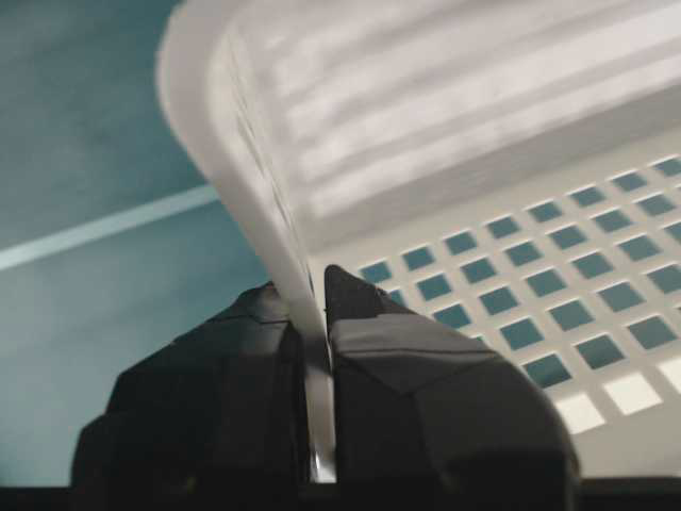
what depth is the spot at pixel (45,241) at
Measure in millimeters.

That's 473 mm.

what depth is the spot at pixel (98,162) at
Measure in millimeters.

That's 452 mm.

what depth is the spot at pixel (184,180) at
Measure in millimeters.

That's 468 mm.

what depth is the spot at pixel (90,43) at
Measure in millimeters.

That's 417 mm.

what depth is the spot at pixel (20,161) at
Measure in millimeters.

That's 444 mm.

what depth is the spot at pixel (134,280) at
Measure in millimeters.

That's 497 mm.

